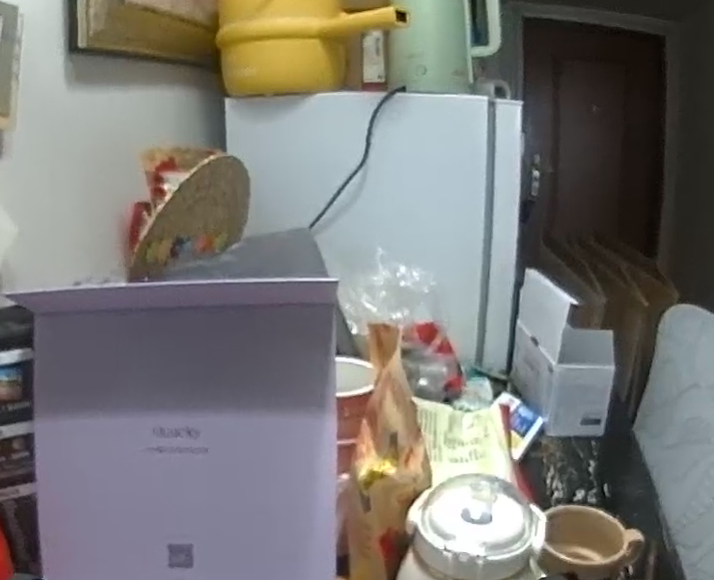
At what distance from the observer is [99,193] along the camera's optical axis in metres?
0.828

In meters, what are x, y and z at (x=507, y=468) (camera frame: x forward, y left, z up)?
(0.632, -0.166, -0.188)

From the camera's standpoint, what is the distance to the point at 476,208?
3.310 feet

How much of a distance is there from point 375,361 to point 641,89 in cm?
364.6

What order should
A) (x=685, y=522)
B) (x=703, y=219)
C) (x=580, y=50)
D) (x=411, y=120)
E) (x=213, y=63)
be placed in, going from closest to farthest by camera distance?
(x=685, y=522), (x=411, y=120), (x=213, y=63), (x=703, y=219), (x=580, y=50)

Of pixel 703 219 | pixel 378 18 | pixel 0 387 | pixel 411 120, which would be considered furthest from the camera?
pixel 703 219

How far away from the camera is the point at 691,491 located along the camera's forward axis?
623 millimetres

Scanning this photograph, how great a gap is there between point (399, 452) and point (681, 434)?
1.688 ft

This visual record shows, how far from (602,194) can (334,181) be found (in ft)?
10.091

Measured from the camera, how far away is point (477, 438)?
684 mm

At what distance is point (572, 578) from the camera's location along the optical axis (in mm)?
433

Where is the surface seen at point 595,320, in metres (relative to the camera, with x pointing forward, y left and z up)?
(0.768, -0.314, -0.031)

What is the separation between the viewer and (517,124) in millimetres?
966

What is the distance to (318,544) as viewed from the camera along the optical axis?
0.401 m

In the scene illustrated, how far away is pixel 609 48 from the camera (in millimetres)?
3389

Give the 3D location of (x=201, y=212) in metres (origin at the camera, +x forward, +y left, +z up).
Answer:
(0.705, 0.180, 0.095)

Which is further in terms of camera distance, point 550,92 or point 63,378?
point 550,92

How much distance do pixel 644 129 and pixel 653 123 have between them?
75 mm

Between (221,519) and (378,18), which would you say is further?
(378,18)

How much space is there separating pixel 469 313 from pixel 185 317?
69.5cm

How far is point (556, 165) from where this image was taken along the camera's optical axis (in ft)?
12.080

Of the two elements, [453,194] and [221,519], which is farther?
[453,194]

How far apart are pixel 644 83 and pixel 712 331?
325.0cm
